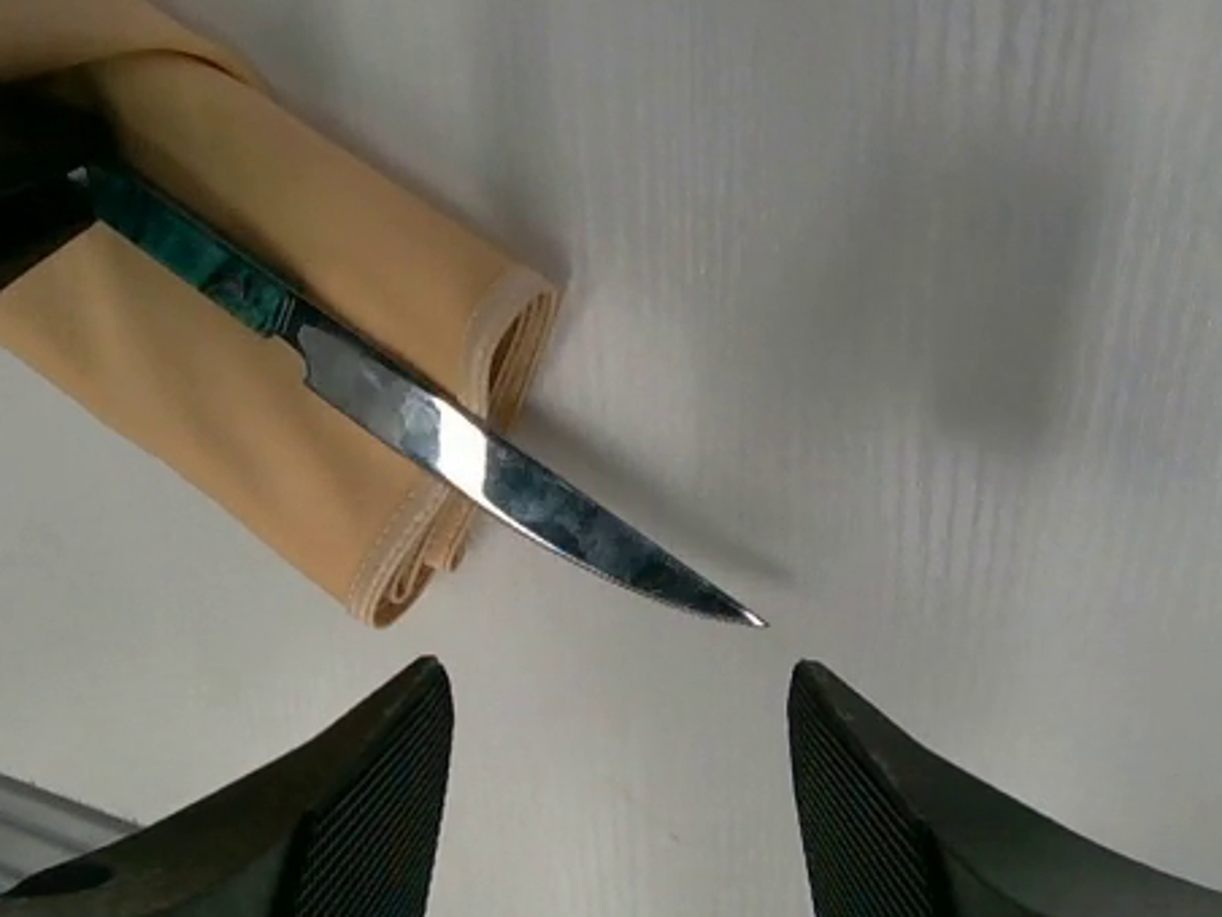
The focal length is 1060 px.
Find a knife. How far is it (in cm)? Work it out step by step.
Pixel: (355, 374)
Edges: (90, 188), (691, 612)
Apparent span = √((691 − 90)² + (612 − 188)²) = 736 px
Physical span ≈ 15.7 cm
Depth = focal length × physical span ÷ apparent span = 1060 × 15.7 ÷ 736 = 22.6 cm
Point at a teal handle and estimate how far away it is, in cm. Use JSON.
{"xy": [133, 206], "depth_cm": 22.4}
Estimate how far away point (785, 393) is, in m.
0.196
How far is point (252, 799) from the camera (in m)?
0.090
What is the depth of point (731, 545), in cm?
21.5
